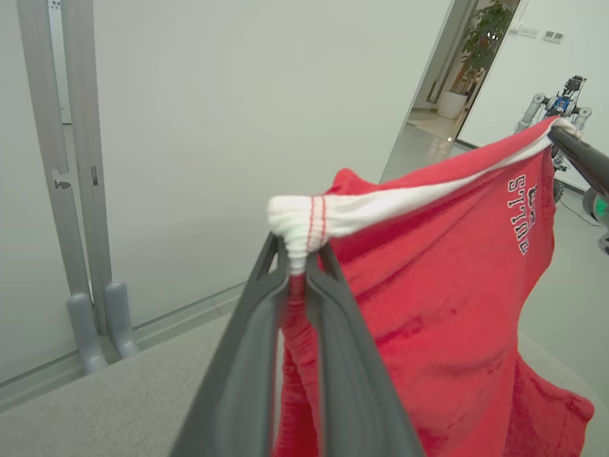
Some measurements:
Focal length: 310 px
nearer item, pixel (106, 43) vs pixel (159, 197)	pixel (106, 43)
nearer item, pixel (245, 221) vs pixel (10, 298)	pixel (10, 298)
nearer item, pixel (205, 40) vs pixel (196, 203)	pixel (205, 40)
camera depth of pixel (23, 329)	54 centimetres
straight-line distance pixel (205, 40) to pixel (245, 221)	44 centimetres
